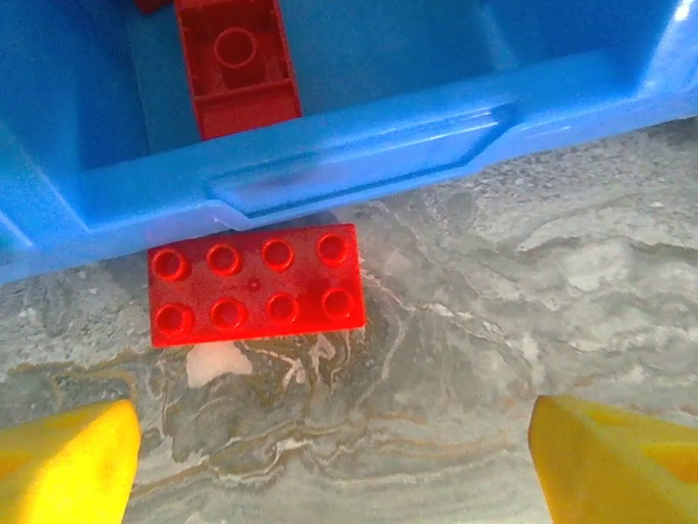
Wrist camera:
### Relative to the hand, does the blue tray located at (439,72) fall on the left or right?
right

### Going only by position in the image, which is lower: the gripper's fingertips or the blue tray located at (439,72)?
the gripper's fingertips

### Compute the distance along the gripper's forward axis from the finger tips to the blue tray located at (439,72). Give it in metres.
0.106 m

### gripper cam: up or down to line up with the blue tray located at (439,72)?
up

